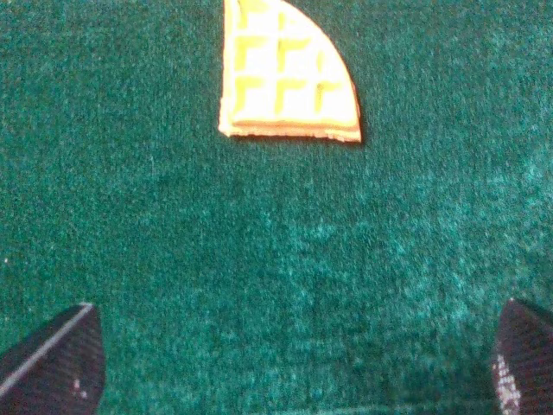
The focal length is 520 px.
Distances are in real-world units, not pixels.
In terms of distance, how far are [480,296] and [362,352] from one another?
0.085 meters

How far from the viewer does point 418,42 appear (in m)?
0.338

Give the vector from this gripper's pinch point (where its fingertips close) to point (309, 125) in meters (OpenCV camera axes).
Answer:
(0.013, -0.080, 0.186)

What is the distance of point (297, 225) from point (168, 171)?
90 mm

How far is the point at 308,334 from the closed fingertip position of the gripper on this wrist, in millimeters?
224

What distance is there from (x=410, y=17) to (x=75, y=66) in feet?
0.707

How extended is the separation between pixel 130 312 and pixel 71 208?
3.01 inches

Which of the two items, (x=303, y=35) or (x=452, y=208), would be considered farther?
(x=452, y=208)

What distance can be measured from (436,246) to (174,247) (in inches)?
6.68

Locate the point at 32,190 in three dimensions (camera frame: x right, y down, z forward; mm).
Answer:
(-159, -13, 336)

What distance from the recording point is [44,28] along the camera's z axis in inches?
13.15

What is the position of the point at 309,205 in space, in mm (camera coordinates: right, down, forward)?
(18, -4, 339)

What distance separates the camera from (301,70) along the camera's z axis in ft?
1.000

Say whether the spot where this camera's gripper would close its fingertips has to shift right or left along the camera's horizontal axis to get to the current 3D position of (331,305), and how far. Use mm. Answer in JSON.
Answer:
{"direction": "right", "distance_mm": 29}

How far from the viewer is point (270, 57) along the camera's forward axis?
0.304 m

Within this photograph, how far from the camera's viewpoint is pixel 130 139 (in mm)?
336

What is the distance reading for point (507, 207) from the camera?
342mm

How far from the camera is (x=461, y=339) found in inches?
13.55

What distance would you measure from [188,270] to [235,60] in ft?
0.441

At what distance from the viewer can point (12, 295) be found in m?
0.337

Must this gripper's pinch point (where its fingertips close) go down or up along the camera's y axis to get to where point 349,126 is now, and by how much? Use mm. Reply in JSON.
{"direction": "up", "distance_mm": 79}

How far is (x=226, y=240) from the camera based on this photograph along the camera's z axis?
0.339 meters

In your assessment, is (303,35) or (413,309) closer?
(303,35)

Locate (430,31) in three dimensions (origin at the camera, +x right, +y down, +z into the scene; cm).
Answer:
(9.5, -11.5, 33.8)

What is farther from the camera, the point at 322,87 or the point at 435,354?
the point at 435,354
